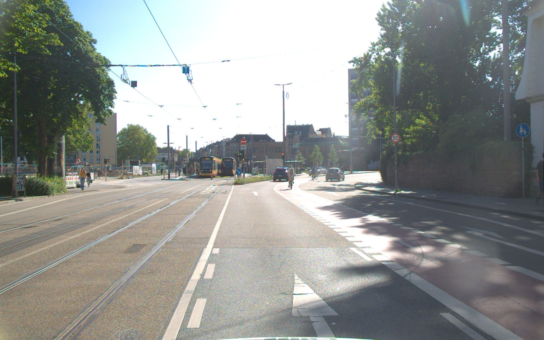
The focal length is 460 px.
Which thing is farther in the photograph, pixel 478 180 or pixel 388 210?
pixel 478 180

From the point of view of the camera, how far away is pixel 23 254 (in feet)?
28.2

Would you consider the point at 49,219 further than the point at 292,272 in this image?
Yes

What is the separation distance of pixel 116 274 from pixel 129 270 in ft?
0.96

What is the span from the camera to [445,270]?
704 cm

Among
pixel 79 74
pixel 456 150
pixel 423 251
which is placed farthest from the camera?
pixel 79 74

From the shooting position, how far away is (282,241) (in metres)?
9.87

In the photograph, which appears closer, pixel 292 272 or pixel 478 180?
pixel 292 272

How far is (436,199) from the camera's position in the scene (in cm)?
2246

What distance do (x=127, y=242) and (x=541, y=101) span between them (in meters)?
18.6

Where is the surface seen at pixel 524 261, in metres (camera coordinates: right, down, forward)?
(4.12, 1.50, 7.62)

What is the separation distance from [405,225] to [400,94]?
22.4 m

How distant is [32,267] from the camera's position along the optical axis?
740 cm

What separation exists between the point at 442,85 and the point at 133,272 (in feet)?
102

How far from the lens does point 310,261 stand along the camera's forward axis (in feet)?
25.1

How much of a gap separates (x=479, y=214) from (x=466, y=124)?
1143 centimetres

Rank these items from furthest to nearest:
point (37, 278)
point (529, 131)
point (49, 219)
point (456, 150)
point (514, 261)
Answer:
point (456, 150) → point (529, 131) → point (49, 219) → point (514, 261) → point (37, 278)

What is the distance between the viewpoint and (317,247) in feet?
30.0

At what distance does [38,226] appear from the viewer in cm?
1293

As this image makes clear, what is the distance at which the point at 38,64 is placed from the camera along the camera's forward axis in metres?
32.9

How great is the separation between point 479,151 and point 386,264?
1842 cm

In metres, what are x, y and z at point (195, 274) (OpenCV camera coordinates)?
(-1.20, 1.51, 6.79)

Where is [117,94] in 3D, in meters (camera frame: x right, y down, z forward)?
(-11.18, -4.90, 32.15)
